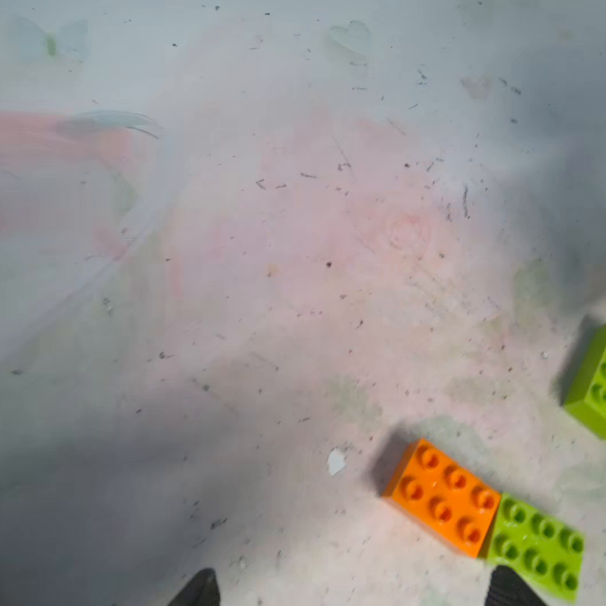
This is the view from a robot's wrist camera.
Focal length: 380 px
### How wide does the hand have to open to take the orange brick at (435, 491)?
roughly 3.1 cm

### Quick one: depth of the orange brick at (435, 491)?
roughly 17.9 cm

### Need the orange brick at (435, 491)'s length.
roughly 5.0 cm

